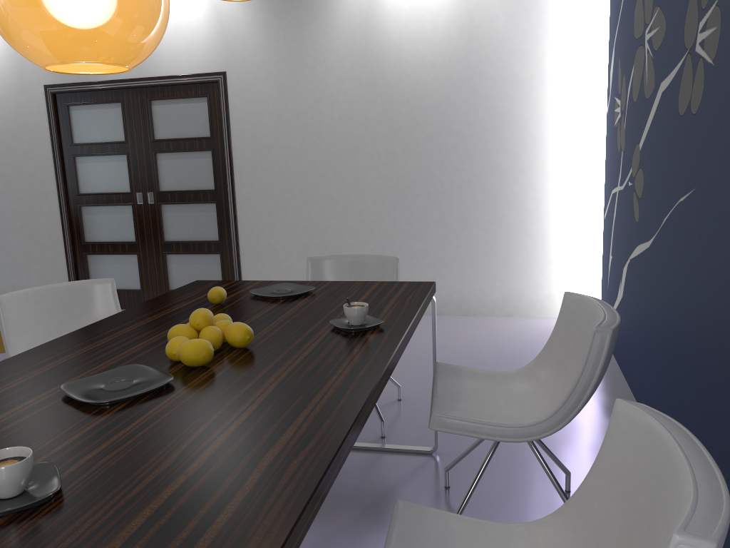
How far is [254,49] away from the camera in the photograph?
5172 millimetres

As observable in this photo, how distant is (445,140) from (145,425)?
4035 mm

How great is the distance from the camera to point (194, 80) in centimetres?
533

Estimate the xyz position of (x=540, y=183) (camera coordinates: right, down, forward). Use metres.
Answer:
(1.35, -0.70, 4.87)

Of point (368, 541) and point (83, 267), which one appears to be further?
point (83, 267)

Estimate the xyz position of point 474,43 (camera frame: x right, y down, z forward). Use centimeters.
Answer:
(83, -174, 479)

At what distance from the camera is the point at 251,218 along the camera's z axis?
17.9 ft

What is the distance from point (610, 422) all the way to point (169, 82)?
4992mm

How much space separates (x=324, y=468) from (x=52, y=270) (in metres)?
5.69

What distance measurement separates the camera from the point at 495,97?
4.83 m

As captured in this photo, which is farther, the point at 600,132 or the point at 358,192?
the point at 358,192

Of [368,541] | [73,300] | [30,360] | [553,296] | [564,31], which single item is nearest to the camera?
[30,360]

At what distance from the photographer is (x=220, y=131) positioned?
5390 millimetres

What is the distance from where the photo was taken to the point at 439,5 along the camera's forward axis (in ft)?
15.7

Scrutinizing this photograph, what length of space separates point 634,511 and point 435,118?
4.11m

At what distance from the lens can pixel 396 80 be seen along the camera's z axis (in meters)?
4.97

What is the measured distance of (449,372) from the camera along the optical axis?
241 cm

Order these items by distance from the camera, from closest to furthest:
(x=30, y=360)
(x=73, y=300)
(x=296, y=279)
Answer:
(x=30, y=360) < (x=73, y=300) < (x=296, y=279)

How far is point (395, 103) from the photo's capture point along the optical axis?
197 inches

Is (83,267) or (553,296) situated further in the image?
(83,267)

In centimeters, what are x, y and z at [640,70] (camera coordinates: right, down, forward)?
(142, -104, 325)

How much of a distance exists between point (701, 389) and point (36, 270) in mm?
5794

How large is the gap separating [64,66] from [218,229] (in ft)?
13.8
